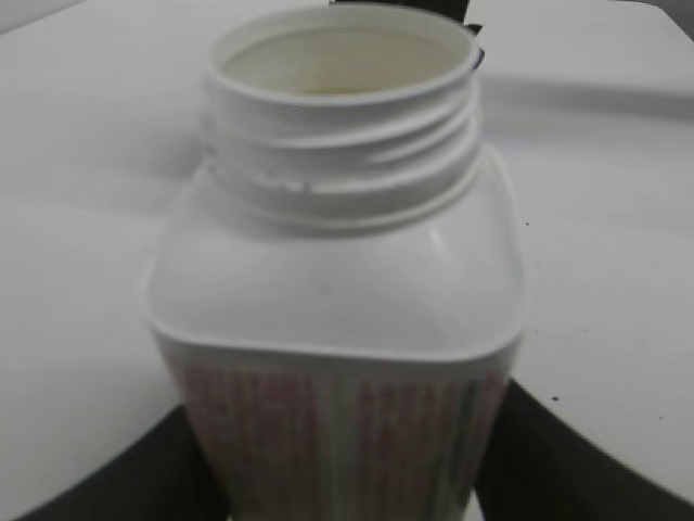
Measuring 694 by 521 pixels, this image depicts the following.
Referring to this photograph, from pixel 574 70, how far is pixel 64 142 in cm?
31.9

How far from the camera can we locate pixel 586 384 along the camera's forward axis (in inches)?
6.40

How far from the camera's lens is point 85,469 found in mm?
147

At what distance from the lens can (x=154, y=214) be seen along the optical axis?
24.7cm

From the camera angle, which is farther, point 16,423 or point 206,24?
point 206,24

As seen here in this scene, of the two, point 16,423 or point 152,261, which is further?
point 152,261

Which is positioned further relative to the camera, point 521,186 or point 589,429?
point 521,186

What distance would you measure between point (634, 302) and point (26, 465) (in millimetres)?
197

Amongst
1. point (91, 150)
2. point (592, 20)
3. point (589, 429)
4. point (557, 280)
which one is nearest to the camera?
point (589, 429)

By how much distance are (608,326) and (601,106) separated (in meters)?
0.18

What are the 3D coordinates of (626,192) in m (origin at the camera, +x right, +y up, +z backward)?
(0.126, 0.023, -0.243)

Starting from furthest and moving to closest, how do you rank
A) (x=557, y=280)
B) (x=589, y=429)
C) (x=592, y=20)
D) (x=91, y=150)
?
(x=592, y=20) > (x=91, y=150) > (x=557, y=280) > (x=589, y=429)

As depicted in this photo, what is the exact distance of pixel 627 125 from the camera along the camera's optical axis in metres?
0.29

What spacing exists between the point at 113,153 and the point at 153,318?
143mm

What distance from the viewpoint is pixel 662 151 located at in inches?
10.67

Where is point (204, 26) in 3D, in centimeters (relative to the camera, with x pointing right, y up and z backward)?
(-12.5, 18.9, -46.9)

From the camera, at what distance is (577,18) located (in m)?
0.45

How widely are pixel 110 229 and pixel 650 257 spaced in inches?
8.81

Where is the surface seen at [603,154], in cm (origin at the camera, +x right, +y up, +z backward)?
(12.9, 4.4, -27.0)

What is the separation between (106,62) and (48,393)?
311mm

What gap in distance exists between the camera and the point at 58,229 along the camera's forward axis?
23.6cm

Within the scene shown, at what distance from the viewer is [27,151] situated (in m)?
0.29

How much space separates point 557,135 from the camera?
0.29 meters
